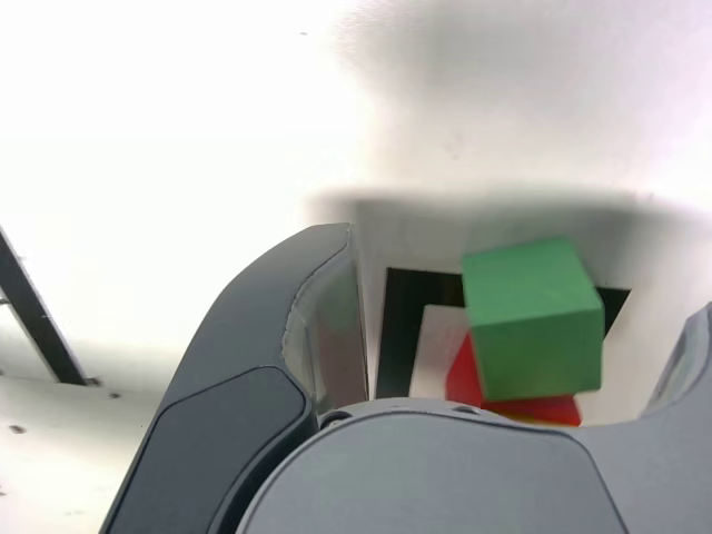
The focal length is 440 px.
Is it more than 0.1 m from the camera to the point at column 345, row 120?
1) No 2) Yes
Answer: 2
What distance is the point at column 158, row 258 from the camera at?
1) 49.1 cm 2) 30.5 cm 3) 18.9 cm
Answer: 3
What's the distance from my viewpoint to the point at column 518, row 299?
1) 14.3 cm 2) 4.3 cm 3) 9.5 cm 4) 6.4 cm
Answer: 1
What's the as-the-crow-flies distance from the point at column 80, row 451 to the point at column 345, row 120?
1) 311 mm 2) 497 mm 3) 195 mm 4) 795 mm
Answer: 1
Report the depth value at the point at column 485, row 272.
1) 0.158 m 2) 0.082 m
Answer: 1
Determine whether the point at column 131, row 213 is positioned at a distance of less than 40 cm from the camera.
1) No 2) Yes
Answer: 2
